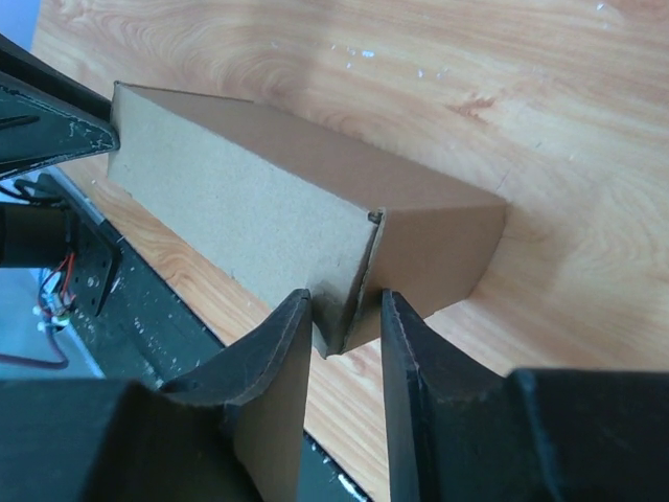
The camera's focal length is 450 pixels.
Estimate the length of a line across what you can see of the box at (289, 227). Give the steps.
Actual size: about 19.1 cm
Edges: (110, 157), (465, 296)
Size in pixels = sqrt((465 - 110)^2 + (296 - 157)^2) = 381 px
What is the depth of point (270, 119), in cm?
24.1
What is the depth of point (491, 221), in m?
0.189
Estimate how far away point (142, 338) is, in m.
0.374
